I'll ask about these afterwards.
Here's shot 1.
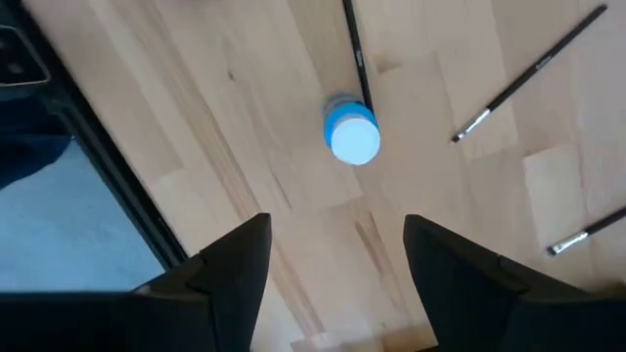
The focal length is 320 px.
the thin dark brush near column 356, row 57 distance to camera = 10 in
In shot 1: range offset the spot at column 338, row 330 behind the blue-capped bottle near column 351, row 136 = 7 in
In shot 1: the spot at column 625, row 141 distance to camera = 11 in
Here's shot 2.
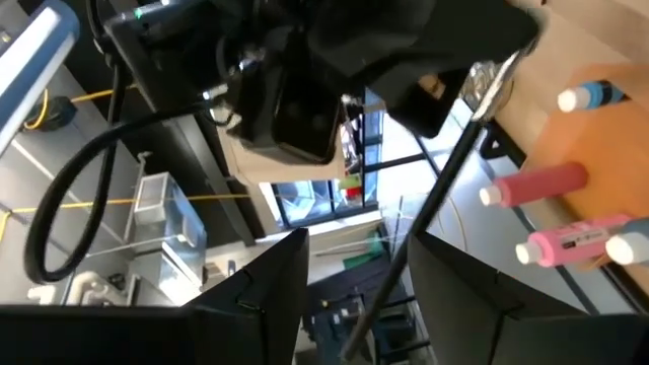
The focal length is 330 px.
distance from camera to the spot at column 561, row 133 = 22 in
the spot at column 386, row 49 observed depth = 6 in
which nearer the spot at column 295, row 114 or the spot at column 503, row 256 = the spot at column 295, row 114
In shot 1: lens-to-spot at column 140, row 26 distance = 10 in
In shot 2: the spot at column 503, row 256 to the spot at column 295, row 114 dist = 102 in
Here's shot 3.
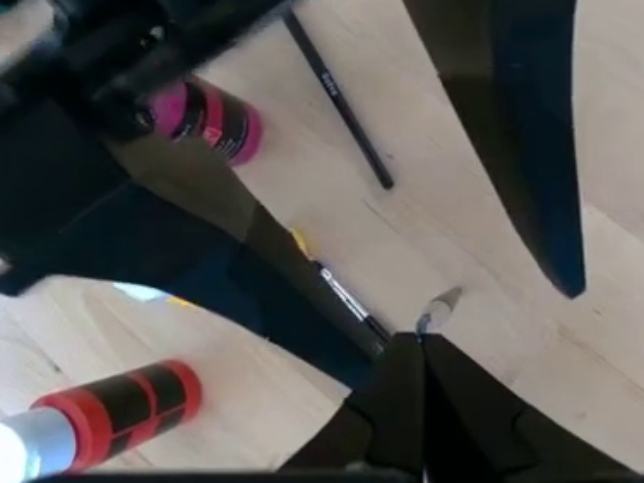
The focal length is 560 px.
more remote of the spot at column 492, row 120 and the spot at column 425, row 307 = the spot at column 425, row 307
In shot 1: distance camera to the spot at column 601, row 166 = 11 in
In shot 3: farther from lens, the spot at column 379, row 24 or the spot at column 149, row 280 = the spot at column 379, row 24
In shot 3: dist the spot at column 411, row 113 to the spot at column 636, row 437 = 7 in
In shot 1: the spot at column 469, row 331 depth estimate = 3 in
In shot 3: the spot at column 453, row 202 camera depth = 10 in
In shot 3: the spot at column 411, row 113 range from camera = 10 in
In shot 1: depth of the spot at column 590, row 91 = 10 in
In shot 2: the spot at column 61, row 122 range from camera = 100 in
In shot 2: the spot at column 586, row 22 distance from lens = 18 in
